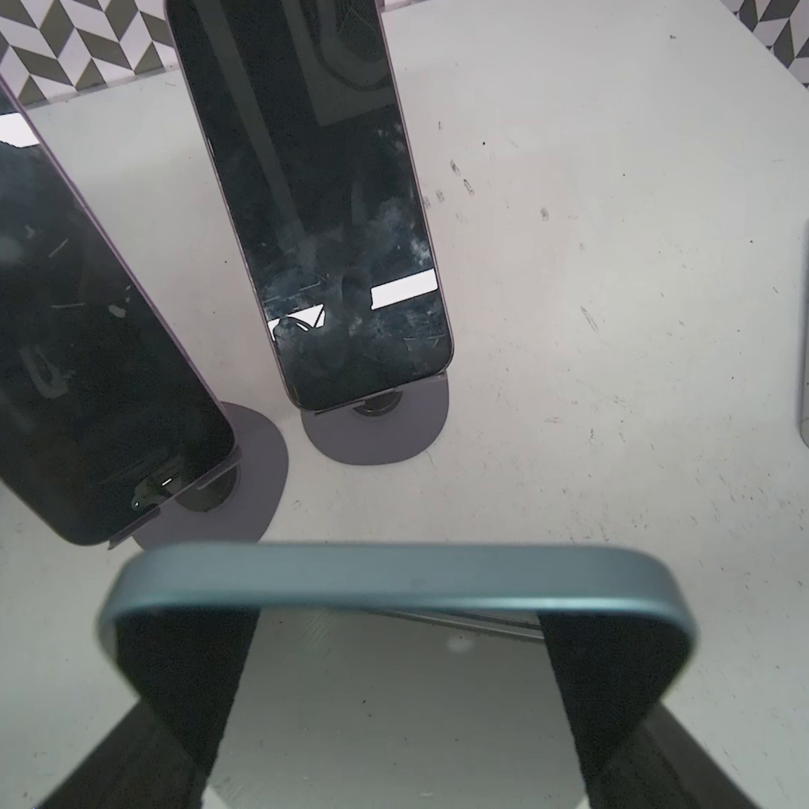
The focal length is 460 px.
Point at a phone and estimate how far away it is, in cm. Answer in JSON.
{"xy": [279, 36], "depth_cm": 15.3}
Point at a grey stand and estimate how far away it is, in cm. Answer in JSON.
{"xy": [381, 430], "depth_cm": 24.9}
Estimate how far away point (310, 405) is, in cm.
18.8
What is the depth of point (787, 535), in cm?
21.7
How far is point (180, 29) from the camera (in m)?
0.151
